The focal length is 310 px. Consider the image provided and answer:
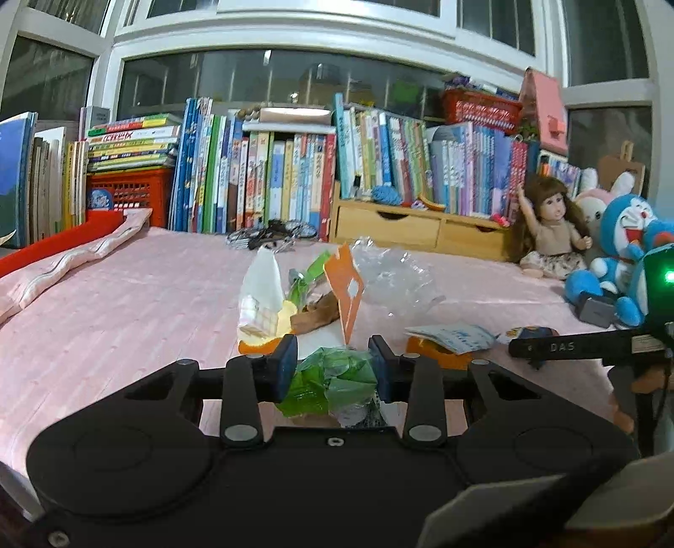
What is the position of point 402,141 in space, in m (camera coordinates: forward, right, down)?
(0.699, 0.162, -0.299)

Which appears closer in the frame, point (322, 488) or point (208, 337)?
point (322, 488)

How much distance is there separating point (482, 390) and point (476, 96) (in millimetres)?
809

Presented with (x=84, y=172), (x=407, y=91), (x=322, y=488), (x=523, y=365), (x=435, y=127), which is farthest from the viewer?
(x=407, y=91)

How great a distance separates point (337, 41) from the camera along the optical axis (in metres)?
0.71

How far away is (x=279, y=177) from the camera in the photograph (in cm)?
68.5

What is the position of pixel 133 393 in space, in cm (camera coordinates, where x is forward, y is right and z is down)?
(6.9, -5.6, 3.5)

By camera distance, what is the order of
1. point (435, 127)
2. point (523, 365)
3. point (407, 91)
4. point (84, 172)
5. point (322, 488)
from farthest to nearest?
point (407, 91) > point (435, 127) > point (84, 172) > point (523, 365) > point (322, 488)

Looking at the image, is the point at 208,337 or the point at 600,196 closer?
the point at 208,337

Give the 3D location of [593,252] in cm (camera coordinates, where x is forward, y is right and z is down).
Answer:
(52.0, 56.9, -3.0)

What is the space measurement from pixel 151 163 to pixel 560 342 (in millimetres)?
732

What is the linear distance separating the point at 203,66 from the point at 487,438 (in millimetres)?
1080

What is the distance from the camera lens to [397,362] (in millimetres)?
103

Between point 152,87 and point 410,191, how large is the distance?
0.89m

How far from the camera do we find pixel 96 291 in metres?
0.31

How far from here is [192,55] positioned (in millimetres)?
746

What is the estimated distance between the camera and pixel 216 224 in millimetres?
669

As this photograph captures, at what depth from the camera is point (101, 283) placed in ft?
1.08

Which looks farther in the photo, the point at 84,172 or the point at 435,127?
the point at 435,127

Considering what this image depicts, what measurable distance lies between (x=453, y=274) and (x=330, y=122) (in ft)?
1.39

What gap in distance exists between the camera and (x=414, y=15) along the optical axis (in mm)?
659

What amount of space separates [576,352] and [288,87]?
95.8cm

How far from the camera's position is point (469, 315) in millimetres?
379
